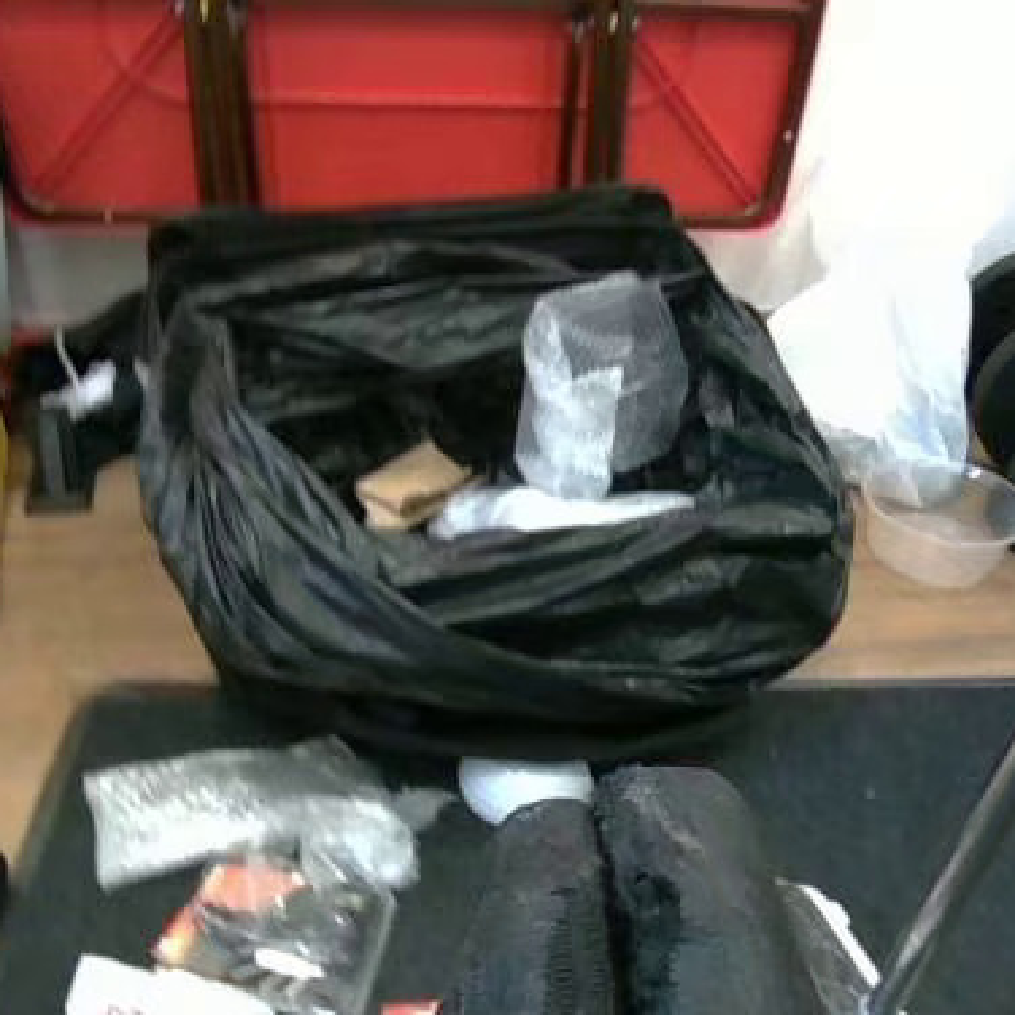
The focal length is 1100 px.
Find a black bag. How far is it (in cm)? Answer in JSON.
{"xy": [317, 344], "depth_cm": 81.5}
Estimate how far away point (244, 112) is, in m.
1.057
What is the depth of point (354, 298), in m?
0.843
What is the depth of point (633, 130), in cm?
114.6
